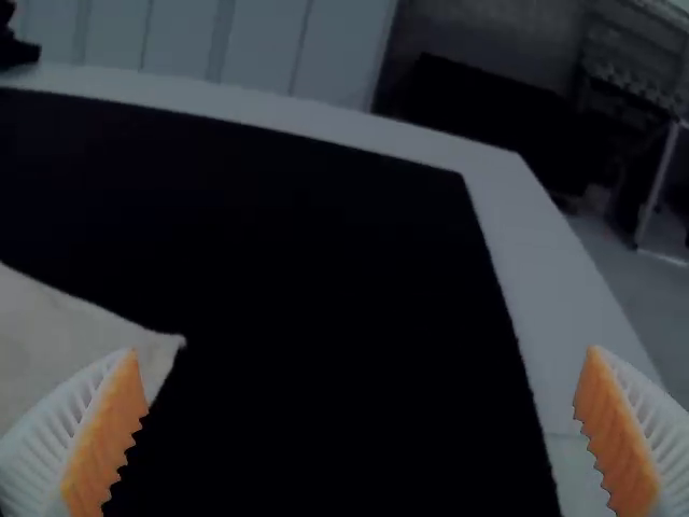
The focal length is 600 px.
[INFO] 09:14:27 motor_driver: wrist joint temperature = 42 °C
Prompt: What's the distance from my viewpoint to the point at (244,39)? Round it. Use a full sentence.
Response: Along the camera's viewing axis, the point at (244,39) is 3.4 metres out.

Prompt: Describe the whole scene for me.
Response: I'm looking across a light-coloured table mostly covered by a flat, very dark sheet, with a corner of pale material at the left. My two ribbed white fingers with orange pads show at the lower corners. Behind the table are pale vertical panels and a dim area with dark objects.

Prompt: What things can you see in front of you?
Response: I can see a large black cloth-like sheet, a pale piece of material at the left, a light tabletop, my two gripper fingers and a dim background with pale panels.

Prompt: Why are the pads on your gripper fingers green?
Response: They aren't green; they're orange.

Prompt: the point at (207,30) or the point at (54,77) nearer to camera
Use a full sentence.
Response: Depth-wise, of the point at (207,30) and the point at (54,77), the nearer is the point at (54,77).

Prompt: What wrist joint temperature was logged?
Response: 42 °C

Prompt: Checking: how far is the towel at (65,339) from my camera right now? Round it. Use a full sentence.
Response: The estimated depth of the towel at (65,339) from the camera is 0.4 metres.

